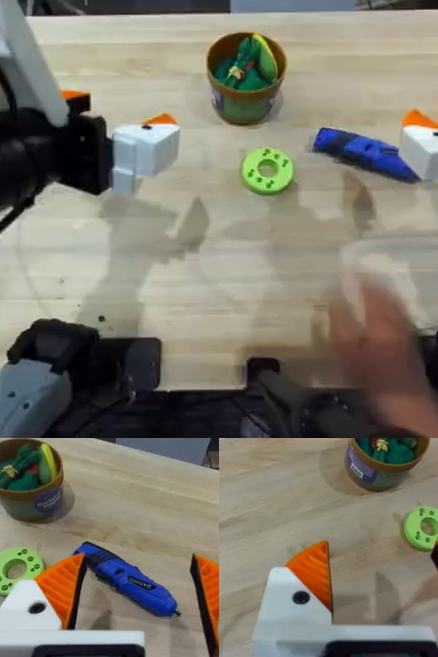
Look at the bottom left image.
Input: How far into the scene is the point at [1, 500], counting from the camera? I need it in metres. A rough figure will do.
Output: 0.38 m
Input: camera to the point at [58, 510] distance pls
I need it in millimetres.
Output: 475 mm
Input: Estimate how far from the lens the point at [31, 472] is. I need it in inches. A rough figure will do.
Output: 15 in
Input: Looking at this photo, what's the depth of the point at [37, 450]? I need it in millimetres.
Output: 387 mm
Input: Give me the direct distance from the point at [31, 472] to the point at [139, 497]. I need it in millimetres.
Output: 233 mm
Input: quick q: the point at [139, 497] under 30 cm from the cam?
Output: no
